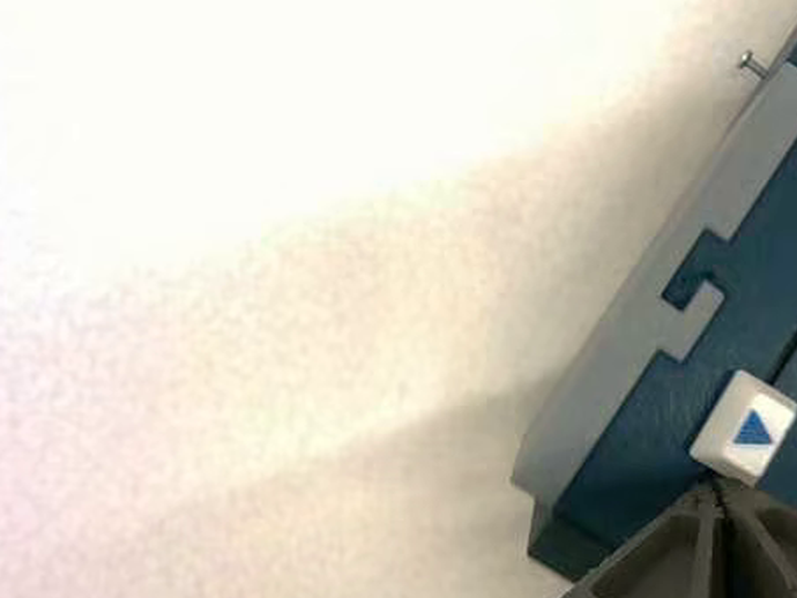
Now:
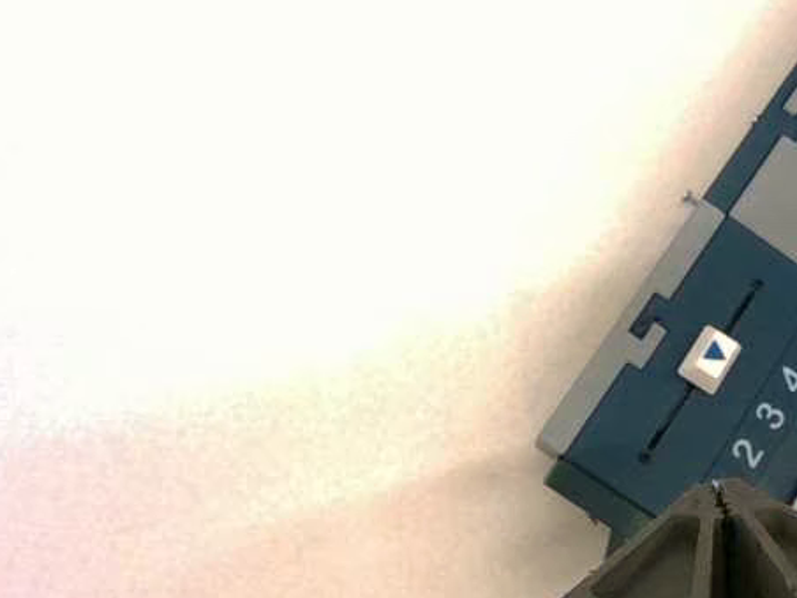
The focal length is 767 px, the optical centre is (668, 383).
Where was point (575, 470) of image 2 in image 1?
[577, 533]
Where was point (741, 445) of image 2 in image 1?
out of view
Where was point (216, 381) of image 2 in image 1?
[63, 348]
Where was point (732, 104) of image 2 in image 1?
out of view
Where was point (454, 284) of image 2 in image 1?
[401, 199]
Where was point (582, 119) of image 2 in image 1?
out of view
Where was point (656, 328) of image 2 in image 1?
[708, 291]
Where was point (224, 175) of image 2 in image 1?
[43, 33]
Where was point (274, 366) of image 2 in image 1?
[146, 324]
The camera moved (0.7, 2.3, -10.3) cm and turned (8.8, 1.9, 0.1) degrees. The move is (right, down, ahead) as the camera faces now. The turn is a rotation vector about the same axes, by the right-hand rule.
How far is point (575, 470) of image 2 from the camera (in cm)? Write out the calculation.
Match in image 1: (577, 533)
Lens distortion: small
Corrected for the turn = (577, 533) rotated by (-8.8, -1.9, -0.1) degrees = (547, 661)
Shift in y = 661 - 470 = 191 px
Pixels from centre = 661 - 383 = 278 px
Depth = (focal length × move down - pixels from centre × move ahead) / shift = (767 × 2.3 - 278 × (-10.3)) / 191 = (1764.1 - (-2863.4)) / 191 = 4627.5 / 191 = 24.2 cm
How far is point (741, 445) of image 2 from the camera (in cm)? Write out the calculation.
Match in image 1: out of view, so can't triangulate
Depth by eye ≈ 25.6 cm
